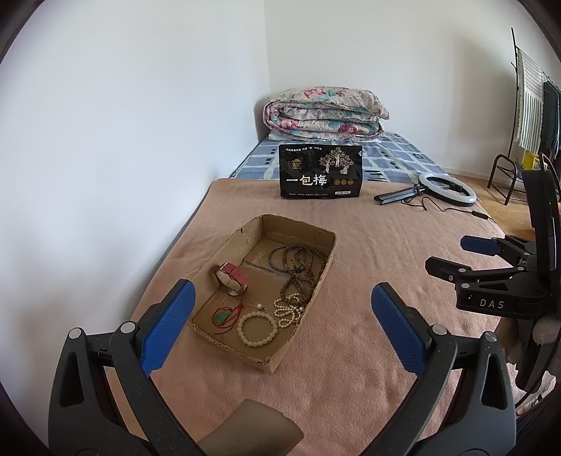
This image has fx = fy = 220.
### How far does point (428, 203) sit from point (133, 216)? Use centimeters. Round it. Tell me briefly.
Somewhere around 77 cm.

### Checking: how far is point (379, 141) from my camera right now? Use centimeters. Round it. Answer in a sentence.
I'd say 119 cm.

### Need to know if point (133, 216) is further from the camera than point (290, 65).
no

